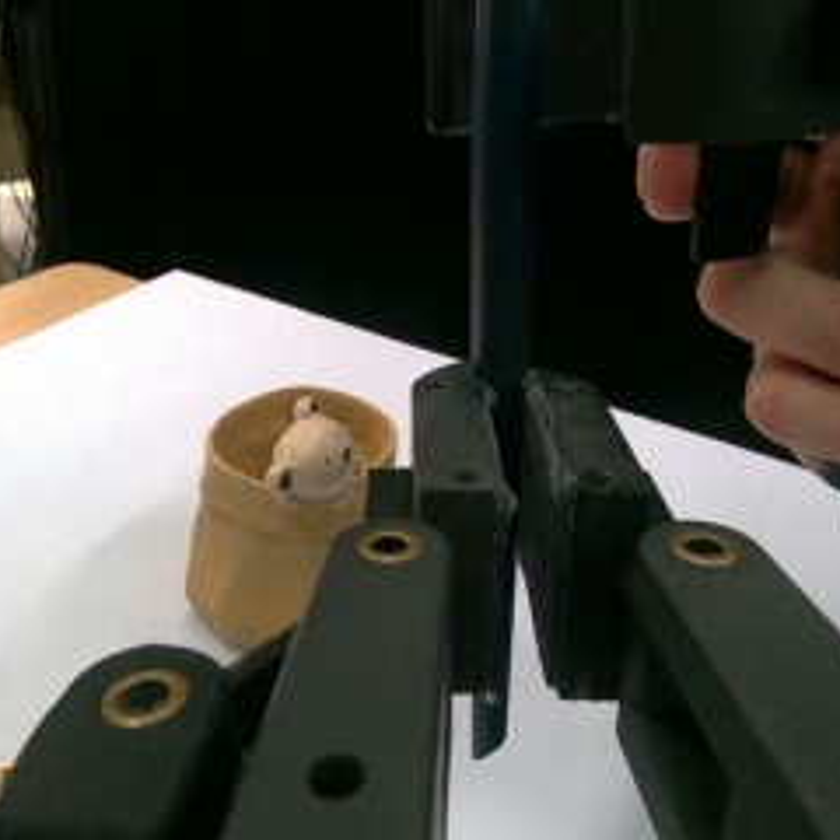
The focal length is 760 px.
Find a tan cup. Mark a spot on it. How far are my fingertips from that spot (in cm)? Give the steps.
Where the fingertips would meet: pixel (491, 433), depth ~ 11.2 cm
Tan cup: pixel (285, 509), depth ~ 25.8 cm
Forward = object depth - fingertip depth = 25.8 - 11.2 = 14.6 cm
Right of the fingertips ~ -5.7 cm
Down from the fingertips ~ 2.8 cm
Distance = sqrt(forward**2 + right**2 + down**2) = sqrt(14.6**2 + (-5.7)**2 + 2.8**2) = 15.9 cm
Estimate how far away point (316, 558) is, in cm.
27.0
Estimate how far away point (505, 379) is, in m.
0.089
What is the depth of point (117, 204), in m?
1.354
